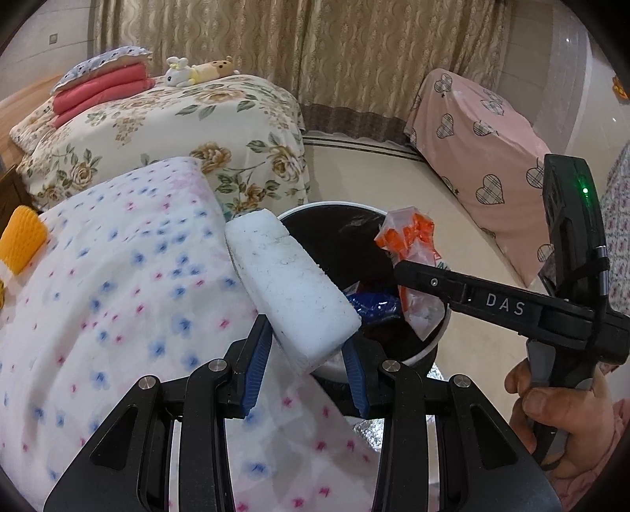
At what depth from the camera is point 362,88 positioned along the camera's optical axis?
1503 mm

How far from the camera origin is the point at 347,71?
4.599ft

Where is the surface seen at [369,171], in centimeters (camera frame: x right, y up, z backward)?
(41.3, 54.8, -140.9)

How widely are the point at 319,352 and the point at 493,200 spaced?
1.455m

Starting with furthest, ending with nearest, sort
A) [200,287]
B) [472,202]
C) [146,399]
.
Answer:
[472,202] → [200,287] → [146,399]

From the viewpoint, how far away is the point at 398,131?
1753mm

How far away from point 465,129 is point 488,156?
266 millimetres

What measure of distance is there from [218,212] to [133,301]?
14.0 centimetres

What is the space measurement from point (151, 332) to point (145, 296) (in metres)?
0.031

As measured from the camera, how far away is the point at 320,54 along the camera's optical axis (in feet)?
4.234

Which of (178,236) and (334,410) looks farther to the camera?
(178,236)

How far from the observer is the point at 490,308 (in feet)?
0.274

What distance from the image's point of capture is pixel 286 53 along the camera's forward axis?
1.286 meters

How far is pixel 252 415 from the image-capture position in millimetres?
112

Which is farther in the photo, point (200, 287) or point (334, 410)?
point (200, 287)

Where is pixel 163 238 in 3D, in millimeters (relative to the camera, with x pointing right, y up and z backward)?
(-124, 19, -189)

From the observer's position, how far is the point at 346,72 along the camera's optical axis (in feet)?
4.619

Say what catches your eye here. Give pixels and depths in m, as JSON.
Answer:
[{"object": "dotted cloth", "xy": [118, 299], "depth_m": 0.145}, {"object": "white foam block", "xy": [289, 284], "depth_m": 0.097}, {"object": "trash bin", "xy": [429, 347], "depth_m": 0.168}]
